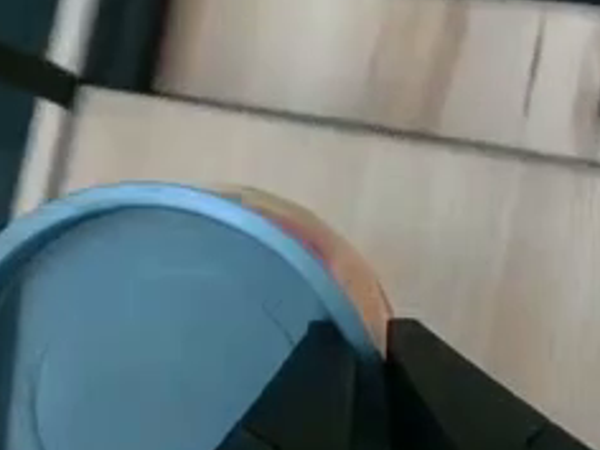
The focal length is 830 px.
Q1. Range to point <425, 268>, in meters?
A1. 0.207 meters from the camera.

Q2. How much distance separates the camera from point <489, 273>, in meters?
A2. Point <489, 273> sits about 0.202 meters away.

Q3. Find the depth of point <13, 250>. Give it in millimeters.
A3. It's about 110 millimeters away.

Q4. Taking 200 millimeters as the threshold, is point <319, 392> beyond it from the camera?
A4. No

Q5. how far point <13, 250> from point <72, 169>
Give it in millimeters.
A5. It comes to 139 millimeters.

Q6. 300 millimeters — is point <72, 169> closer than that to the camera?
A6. Yes

